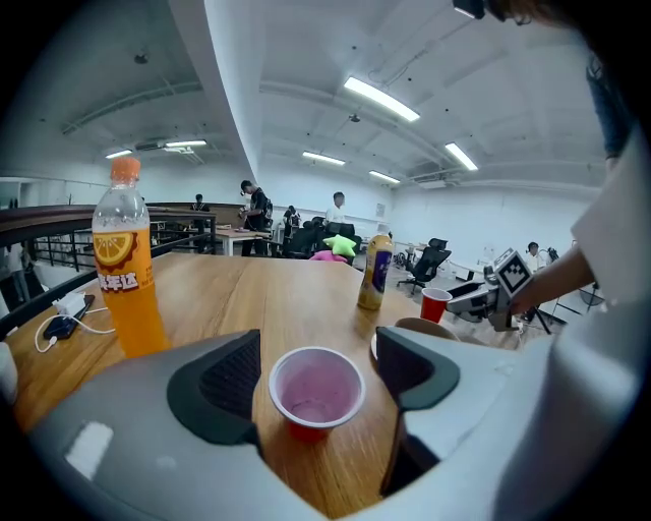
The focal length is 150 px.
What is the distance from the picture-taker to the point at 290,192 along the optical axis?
5.22 meters

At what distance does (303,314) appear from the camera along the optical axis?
33.1 cm

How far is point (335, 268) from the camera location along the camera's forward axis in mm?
797

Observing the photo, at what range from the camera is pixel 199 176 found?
13.367ft

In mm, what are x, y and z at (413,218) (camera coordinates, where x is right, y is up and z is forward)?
(3602, 1562, 5405)

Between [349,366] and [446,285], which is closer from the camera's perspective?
[349,366]

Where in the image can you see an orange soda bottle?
(127, 270)

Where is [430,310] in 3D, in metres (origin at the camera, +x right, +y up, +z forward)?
(0.261, -0.127, 0.311)

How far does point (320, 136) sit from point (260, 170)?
7.716 ft

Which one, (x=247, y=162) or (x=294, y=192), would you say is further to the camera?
(x=294, y=192)

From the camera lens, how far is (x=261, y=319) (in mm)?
292

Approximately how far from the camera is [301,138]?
12.246ft

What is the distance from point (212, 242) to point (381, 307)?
1.89 meters

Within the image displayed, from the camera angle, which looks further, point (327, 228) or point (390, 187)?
point (390, 187)

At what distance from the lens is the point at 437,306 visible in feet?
0.97

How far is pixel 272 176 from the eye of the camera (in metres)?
4.87

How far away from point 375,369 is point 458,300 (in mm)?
224

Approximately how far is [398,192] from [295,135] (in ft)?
15.91
